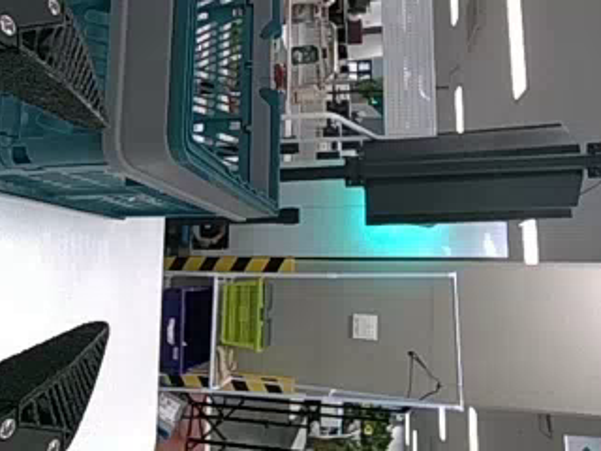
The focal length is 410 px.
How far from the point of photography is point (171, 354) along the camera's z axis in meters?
1.73

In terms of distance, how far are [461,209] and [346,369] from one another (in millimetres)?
1062

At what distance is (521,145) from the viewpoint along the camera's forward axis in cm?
147.9

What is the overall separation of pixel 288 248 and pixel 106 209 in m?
1.79

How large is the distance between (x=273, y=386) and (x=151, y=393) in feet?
5.24

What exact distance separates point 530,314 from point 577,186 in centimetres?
81.3

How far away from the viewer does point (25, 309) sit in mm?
414

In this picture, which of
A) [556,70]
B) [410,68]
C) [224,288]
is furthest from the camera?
[556,70]

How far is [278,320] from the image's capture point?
2.22 m

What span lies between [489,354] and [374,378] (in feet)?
1.84

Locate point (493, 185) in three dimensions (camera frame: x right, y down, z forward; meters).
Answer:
(0.673, -0.143, 1.489)

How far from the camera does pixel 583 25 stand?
10.799ft

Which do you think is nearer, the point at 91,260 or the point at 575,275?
the point at 91,260

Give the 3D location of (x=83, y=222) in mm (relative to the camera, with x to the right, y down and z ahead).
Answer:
(-281, -4, 505)

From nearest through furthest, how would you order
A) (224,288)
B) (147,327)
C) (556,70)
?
(147,327) → (224,288) → (556,70)

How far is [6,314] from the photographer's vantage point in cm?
39.1

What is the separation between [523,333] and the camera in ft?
6.66

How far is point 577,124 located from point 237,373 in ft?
9.96

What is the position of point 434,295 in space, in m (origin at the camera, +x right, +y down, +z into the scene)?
(0.674, 0.356, 2.126)

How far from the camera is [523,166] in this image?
1.41 metres

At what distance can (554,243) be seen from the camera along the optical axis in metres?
2.99

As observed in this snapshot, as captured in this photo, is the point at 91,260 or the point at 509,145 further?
the point at 509,145

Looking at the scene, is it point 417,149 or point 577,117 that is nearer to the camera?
point 417,149
